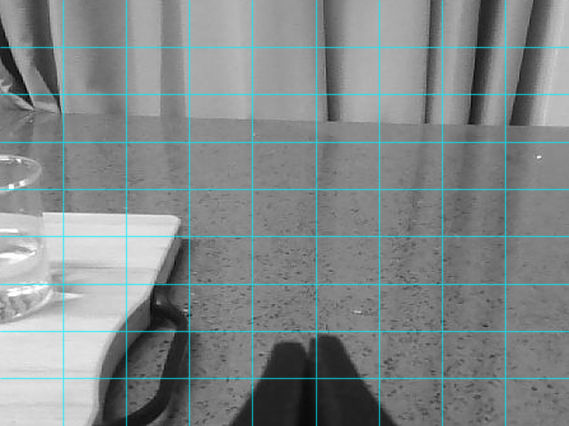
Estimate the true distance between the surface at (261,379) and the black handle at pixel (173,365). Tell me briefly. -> 16.5 centimeters
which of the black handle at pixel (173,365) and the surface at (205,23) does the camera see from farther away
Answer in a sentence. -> The surface at (205,23) sits farther back.
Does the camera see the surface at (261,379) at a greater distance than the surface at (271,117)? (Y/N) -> N
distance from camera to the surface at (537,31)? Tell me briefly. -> About 67.4 centimeters.
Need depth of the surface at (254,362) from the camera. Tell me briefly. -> 27.7 centimeters.
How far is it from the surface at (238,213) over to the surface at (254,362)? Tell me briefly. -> About 17.9 centimeters.
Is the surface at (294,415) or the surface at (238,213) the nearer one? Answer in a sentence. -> The surface at (294,415) is in front.
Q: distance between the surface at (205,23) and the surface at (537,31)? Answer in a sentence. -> They're about 36.2 centimeters apart.
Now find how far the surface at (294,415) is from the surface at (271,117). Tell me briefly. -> Roughly 62.8 centimeters in a straight line.
